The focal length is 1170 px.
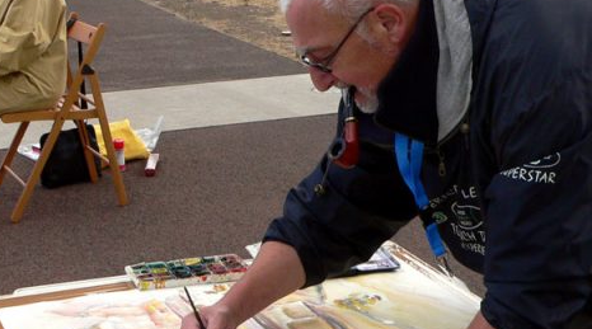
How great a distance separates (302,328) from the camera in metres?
2.67

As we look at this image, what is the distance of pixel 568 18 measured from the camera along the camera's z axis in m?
2.16

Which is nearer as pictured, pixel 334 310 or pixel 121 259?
pixel 334 310

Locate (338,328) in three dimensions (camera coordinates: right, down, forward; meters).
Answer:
(0.10, 0.37, 2.65)

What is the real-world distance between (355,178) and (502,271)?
559 mm

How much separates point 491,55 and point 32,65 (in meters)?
4.02

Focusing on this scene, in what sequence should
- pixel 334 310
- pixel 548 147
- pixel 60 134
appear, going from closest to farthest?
pixel 548 147 < pixel 334 310 < pixel 60 134

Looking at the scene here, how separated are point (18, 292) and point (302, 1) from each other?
3.56 ft

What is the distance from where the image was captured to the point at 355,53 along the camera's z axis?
7.44ft

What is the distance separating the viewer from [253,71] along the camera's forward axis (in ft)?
31.4

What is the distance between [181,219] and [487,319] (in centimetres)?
388

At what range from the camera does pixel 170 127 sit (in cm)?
781

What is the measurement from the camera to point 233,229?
18.9 ft

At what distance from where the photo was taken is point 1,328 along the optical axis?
8.55ft

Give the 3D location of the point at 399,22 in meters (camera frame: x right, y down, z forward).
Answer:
(0.19, -0.27, 2.21)

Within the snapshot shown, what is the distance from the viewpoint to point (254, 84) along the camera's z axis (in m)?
9.04

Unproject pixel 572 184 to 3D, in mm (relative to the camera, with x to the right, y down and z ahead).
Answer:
(489, 36, 2077)

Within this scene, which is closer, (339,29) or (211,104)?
(339,29)

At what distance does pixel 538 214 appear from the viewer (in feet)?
6.88

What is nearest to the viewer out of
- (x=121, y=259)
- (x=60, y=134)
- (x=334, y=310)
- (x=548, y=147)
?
(x=548, y=147)

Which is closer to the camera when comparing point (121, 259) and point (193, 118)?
point (121, 259)

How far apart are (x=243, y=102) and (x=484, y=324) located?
6.38 meters

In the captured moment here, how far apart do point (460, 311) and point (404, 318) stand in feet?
0.49
